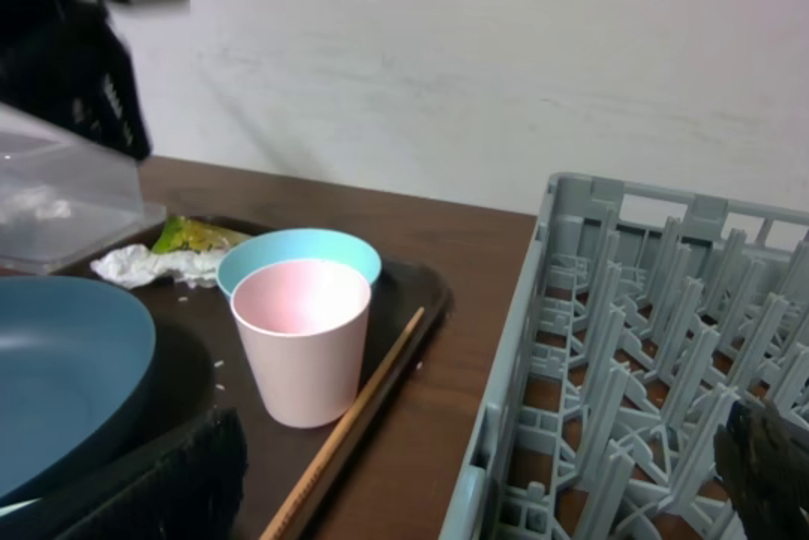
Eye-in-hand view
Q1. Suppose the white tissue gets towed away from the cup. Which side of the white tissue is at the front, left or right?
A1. left

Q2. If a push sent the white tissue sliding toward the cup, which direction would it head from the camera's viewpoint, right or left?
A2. right

